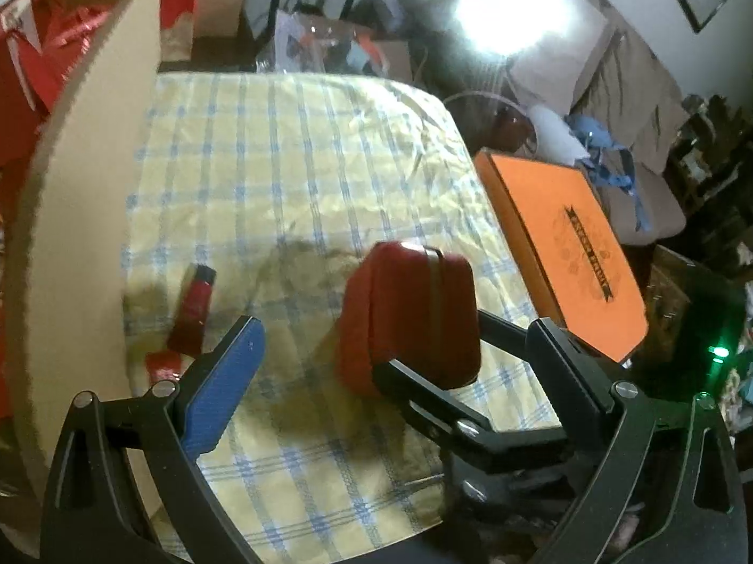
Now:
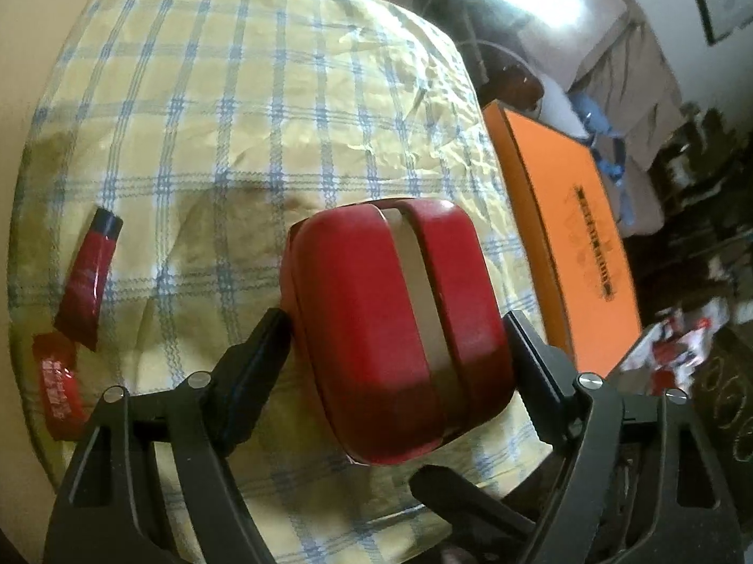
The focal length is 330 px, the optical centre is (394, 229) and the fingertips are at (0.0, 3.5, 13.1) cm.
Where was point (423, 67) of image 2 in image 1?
[418, 134]
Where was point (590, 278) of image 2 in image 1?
[585, 283]
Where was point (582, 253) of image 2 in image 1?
[574, 263]
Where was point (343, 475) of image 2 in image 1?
[382, 444]
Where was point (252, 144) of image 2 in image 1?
[299, 215]
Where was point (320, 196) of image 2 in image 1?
[351, 246]
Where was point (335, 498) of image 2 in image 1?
[377, 463]
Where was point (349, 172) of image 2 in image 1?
[370, 227]
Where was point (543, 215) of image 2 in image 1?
[531, 236]
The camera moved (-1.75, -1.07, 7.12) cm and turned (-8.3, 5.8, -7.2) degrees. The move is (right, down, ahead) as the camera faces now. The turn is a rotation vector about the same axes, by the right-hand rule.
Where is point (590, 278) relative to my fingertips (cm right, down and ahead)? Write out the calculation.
Same point in image 1: (585, 283)
Lens distortion: noticeable, but triangulation still works here
Without the rotation = (585, 283) rotated by (8.3, -5.8, 7.2) degrees = (535, 253)
Parallax in x = 535 - 590 = -55 px
Pixels from centre = 535 - 394 = 141 px
Depth = (focal length × move right - pixels from centre × move ahead) / parallax = (330 × (-1.75) - 141 × 7.12) / (-55) = (-577.5 - 1003.92) / (-55) = -1581.42 / (-55) = 28.8 cm
Right of the camera ≈ 19.8 cm
Down from the camera ≈ 4.9 cm
From the fingertips = (right, down, depth) - fingertips = (19.8, 4.9, 28.8) - (0.0, 3.5, 13.1) = (19.8, 1.4, 15.7) cm
Is that point where the fingertips would close? no
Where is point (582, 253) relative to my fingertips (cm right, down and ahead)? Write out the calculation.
Same point in image 1: (574, 263)
Lens distortion: noticeable, but triangulation still works here
Without the rotation = (574, 263) rotated by (8.3, -5.8, 7.2) degrees = (529, 234)
Parallax in x = 529 - 582 = -53 px
Pixels from centre = 529 - 394 = 135 px
Depth = (focal length × move right - pixels from centre × move ahead) / parallax = (330 × (-1.75) - 135 × 7.12) / (-53) = (-577.5 - 961.2) / (-53) = -1538.7 / (-53) = 29.0 cm
Right of the camera ≈ 18.7 cm
Down from the camera ≈ 2.4 cm
From the fingertips = (right, down, depth) - fingertips = (18.7, 2.4, 29.0) - (0.0, 3.5, 13.1) = (18.7, -1.1, 15.9) cm
Is that point where the fingertips would close? no
